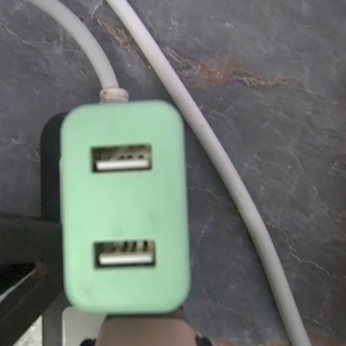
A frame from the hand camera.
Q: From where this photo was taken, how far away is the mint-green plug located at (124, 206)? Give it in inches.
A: 2.5 in.
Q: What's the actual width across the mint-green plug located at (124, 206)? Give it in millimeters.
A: 26 mm wide.
